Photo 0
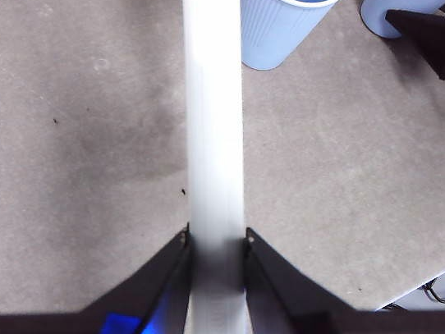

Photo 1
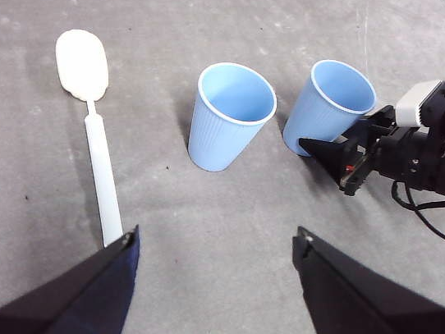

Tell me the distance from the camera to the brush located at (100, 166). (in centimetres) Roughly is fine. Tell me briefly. 38 centimeters.
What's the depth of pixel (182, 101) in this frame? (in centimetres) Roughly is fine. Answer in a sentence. The depth is 49 centimeters.
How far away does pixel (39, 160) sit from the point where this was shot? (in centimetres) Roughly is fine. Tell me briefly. 39 centimeters from the camera.
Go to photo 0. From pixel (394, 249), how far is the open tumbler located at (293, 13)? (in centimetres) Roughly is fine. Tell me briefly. About 22 centimeters apart.
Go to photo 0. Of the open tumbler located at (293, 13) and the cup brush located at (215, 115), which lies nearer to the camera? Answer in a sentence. The cup brush is closest.
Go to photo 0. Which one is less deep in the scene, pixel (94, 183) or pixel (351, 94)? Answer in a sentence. The closer one is pixel (94, 183).
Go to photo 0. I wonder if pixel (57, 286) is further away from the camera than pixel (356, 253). no
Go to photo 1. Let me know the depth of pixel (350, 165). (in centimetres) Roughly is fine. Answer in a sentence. I'd say 41 centimeters.
